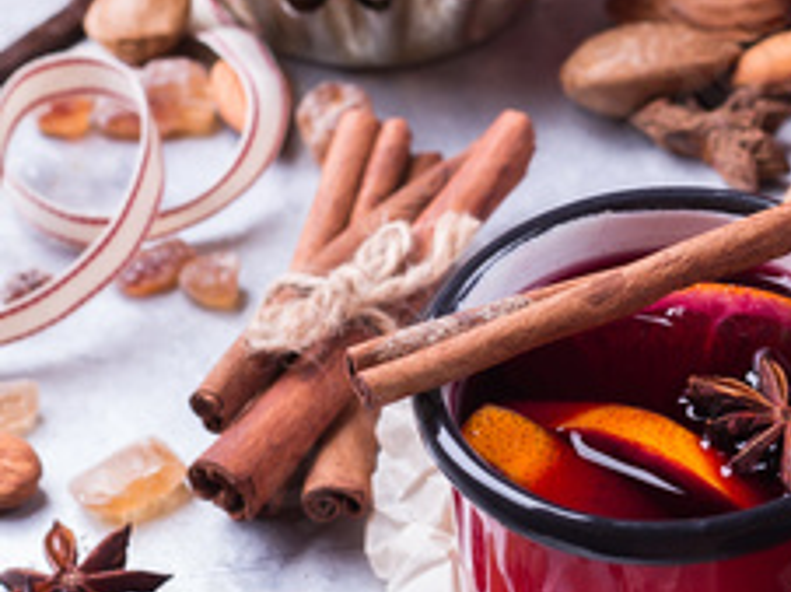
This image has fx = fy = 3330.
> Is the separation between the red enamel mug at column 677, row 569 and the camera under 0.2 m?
no
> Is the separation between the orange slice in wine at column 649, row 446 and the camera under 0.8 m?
yes
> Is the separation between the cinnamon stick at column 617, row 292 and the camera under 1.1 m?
yes
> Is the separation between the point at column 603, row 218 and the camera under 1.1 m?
yes
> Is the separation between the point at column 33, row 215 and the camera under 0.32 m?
no
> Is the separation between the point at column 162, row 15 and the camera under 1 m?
yes
